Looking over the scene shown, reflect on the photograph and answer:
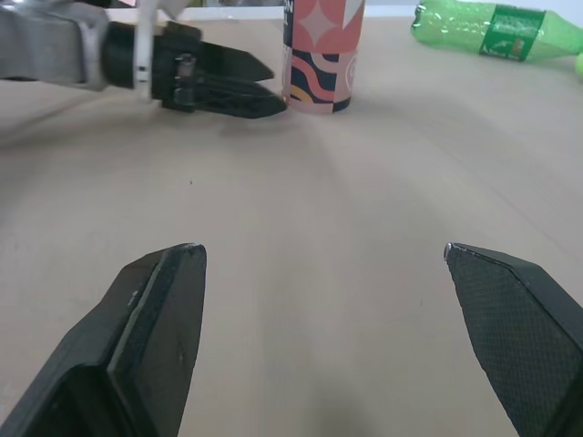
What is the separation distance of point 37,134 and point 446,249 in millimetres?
286

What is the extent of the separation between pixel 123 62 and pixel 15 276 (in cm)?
17.0

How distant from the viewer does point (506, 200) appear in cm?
23.2

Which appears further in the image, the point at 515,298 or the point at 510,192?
the point at 510,192

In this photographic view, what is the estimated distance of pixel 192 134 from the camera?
0.887ft

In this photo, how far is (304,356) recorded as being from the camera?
14.1 cm

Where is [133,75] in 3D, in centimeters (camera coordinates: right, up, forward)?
(-11.8, 10.6, 26.5)

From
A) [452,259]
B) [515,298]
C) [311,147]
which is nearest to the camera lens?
[515,298]

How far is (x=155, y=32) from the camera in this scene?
25.6 cm

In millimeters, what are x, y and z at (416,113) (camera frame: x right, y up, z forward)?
(114, 96, 327)

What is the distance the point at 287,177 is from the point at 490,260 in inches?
6.56

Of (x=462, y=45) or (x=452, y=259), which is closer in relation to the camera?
(x=452, y=259)

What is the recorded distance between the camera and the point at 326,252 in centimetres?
18.6

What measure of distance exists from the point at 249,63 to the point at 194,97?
0.073 meters

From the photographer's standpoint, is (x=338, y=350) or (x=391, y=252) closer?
(x=338, y=350)

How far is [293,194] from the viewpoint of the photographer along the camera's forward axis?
0.736ft

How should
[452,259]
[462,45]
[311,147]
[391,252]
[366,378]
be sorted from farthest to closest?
[462,45] → [311,147] → [391,252] → [366,378] → [452,259]

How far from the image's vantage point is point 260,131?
280 mm

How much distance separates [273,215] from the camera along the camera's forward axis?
0.680ft

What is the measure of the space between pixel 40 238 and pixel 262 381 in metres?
0.141

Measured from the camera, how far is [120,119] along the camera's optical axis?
0.281 m

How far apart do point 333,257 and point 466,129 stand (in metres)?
0.205

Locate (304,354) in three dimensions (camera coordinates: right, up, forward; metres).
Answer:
(0.005, -0.054, 0.141)
